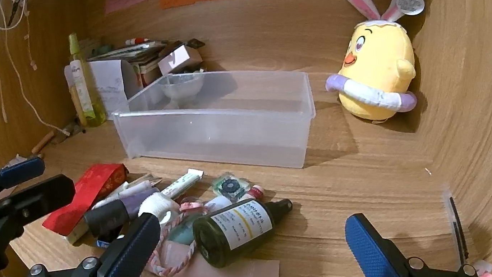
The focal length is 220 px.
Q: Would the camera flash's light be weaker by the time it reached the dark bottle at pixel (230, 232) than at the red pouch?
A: no
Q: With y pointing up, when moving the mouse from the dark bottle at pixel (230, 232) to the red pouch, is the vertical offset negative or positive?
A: positive
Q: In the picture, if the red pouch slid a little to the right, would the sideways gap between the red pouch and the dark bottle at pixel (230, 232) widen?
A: no
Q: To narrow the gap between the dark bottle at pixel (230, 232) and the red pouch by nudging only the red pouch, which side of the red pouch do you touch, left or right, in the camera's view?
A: left
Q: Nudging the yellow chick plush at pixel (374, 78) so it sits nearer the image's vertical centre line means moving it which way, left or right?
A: left
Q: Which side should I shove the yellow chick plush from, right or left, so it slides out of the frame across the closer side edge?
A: left
